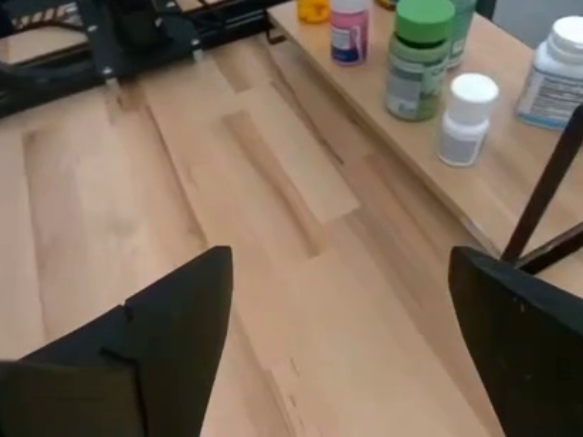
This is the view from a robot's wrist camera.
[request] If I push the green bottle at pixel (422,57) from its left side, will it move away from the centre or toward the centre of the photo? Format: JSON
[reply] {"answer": "away from the centre"}
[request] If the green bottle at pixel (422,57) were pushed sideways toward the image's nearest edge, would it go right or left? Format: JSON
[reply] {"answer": "right"}
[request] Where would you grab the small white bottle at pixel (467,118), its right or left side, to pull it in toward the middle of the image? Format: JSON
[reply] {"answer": "left"}
